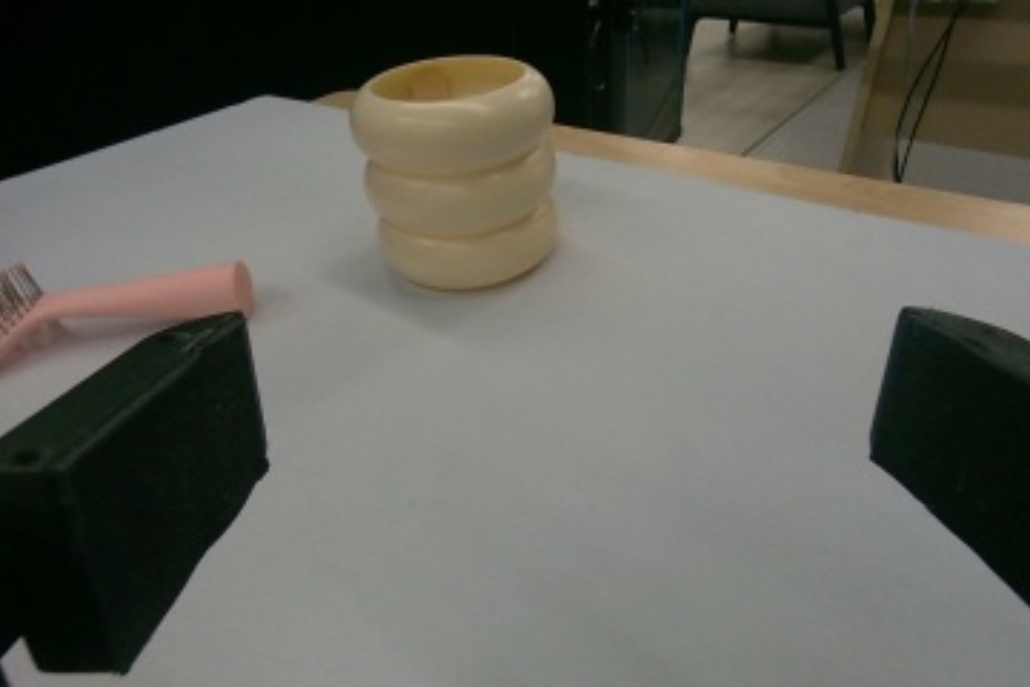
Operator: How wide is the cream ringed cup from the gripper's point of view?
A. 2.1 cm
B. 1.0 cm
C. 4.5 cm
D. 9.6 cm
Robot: D
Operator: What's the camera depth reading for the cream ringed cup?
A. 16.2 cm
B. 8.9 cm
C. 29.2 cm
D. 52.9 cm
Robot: C
